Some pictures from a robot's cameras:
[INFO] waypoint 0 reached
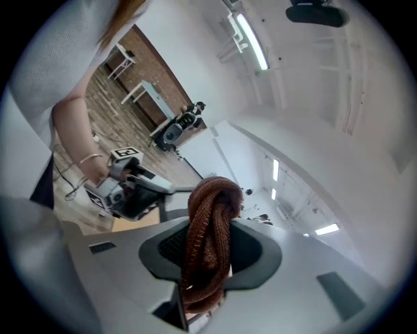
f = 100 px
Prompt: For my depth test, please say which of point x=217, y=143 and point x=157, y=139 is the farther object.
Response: I'd go with point x=217, y=143.

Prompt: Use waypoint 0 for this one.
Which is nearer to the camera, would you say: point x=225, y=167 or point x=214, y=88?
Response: Point x=214, y=88, I think.

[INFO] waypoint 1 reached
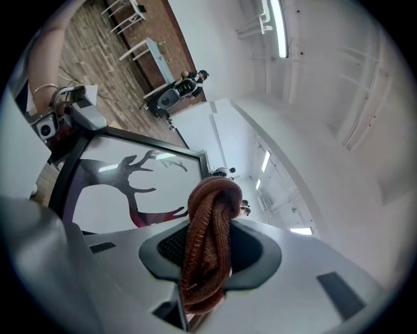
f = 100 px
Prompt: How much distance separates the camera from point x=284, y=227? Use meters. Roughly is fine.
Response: 3.8 m from the camera.

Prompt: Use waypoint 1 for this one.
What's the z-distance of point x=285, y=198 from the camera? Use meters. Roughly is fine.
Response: The depth is 3.6 m.

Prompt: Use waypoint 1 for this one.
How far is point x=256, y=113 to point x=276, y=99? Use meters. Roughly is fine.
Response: About 1.1 m apart.

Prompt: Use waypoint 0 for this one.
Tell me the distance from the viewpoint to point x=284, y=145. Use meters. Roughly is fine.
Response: 1.5 m.

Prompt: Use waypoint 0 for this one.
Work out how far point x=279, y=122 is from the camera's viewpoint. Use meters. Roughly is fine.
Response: Point x=279, y=122 sits about 1.9 m away.

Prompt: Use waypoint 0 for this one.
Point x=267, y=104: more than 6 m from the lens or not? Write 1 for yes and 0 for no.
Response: 0

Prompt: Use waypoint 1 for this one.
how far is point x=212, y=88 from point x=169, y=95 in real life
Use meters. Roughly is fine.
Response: Close to 1.8 m.

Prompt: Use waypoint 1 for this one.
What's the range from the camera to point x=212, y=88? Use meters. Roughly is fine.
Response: I'd estimate 2.8 m.

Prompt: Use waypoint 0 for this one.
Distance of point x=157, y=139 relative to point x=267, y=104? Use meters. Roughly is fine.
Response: About 3.6 m, straight-line.

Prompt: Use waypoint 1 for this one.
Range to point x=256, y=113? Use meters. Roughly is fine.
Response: Roughly 2.0 m from the viewpoint.

